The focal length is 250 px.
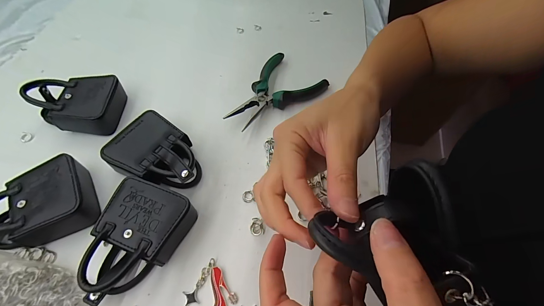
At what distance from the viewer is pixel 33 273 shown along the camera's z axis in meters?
0.221

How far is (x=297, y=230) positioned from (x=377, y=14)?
49.4cm

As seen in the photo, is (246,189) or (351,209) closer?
(351,209)

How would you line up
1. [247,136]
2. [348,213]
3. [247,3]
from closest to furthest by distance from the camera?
[348,213]
[247,136]
[247,3]

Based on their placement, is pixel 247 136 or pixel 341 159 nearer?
pixel 341 159

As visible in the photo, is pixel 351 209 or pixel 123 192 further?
pixel 123 192

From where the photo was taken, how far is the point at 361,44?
47.5 centimetres

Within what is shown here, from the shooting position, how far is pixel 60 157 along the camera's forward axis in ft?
0.850

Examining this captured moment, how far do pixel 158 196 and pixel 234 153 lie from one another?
10.2 cm

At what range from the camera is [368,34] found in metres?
0.463

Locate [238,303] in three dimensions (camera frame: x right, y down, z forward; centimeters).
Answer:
(-3.1, 13.7, 22.5)

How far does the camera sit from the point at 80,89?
1.014 ft

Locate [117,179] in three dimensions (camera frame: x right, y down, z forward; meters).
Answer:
(-0.180, 0.030, 0.287)

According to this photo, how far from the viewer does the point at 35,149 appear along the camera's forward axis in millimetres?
305

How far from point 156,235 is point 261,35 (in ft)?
1.270

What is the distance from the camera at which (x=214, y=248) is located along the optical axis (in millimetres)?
249

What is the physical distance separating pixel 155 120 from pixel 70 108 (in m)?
0.104

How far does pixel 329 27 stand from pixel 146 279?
489 millimetres

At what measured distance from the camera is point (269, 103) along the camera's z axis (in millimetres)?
341

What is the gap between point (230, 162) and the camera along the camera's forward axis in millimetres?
300

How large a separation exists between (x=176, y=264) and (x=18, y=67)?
408mm

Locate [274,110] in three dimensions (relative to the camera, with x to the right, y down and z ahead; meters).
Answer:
(0.003, -0.060, 0.348)

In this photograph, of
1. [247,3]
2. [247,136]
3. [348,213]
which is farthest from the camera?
[247,3]
